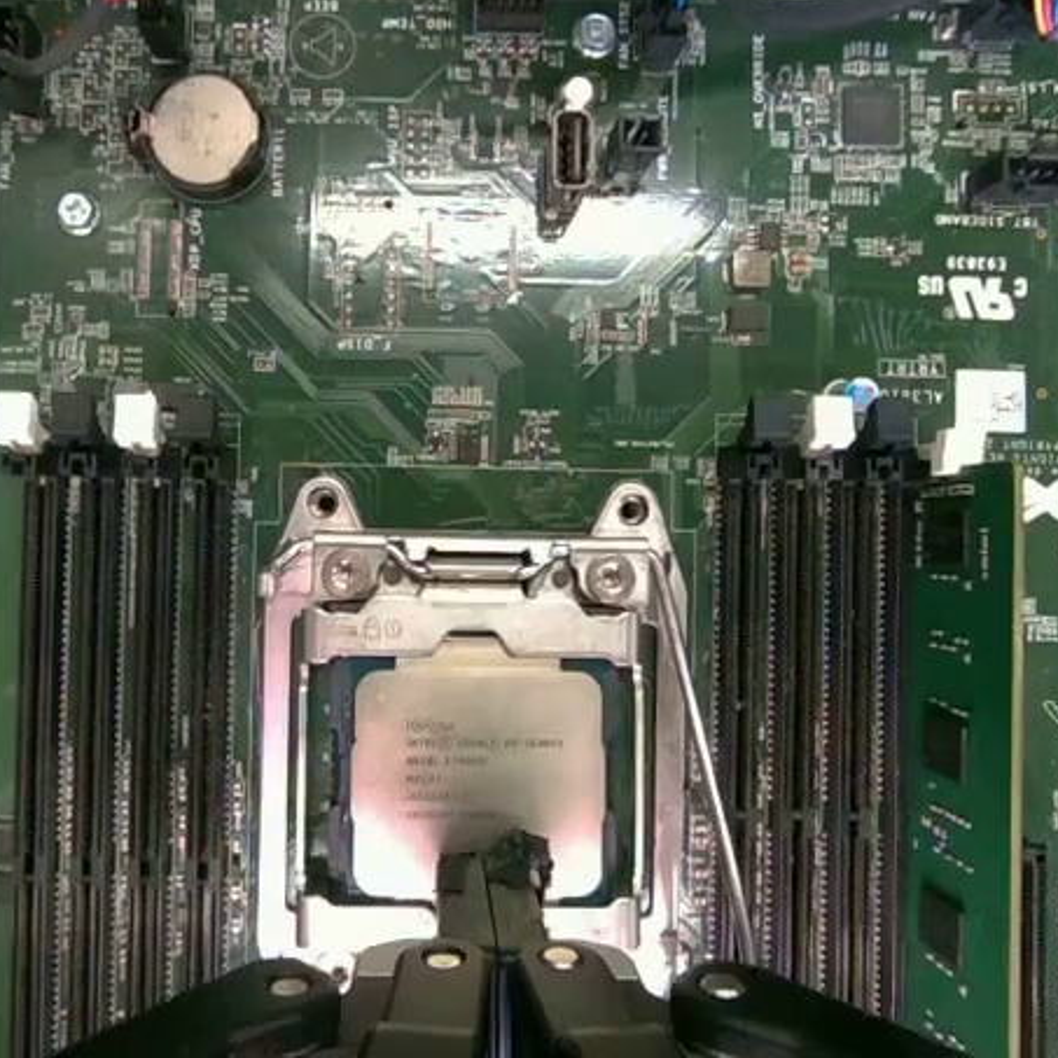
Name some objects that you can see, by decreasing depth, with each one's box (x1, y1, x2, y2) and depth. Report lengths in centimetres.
silver screw: [575, 12, 619, 61]; 17.1 cm
silver screw: [56, 192, 100, 238]; 16.9 cm
black RAM slot: [710, 479, 750, 958]; 16.8 cm
black RAM slot: [170, 458, 236, 986]; 16.6 cm
black RAM slot: [822, 483, 864, 1000]; 16.5 cm
black RAM slot: [14, 469, 63, 1058]; 16.5 cm
silver screw: [589, 556, 635, 603]; 16.4 cm
black RAM slot: [876, 479, 916, 1016]; 16.4 cm
silver screw: [322, 549, 371, 598]; 16.4 cm
black RAM slot: [126, 465, 178, 1014]; 16.4 cm
silver CPU processor: [257, 476, 733, 990]; 16.0 cm
silver screw: [701, 972, 745, 1002]; 10.2 cm

